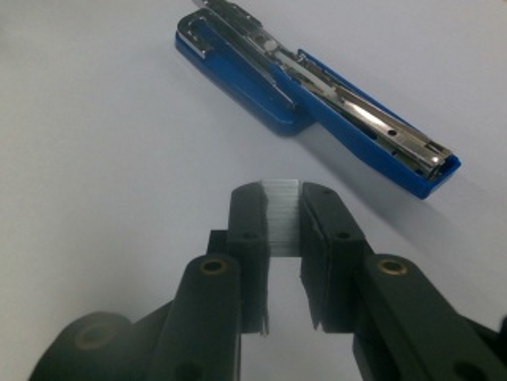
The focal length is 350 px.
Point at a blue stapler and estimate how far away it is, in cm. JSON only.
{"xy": [276, 80], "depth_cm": 20.7}
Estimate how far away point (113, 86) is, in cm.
24.6
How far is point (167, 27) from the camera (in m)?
0.279
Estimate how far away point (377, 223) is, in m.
0.181
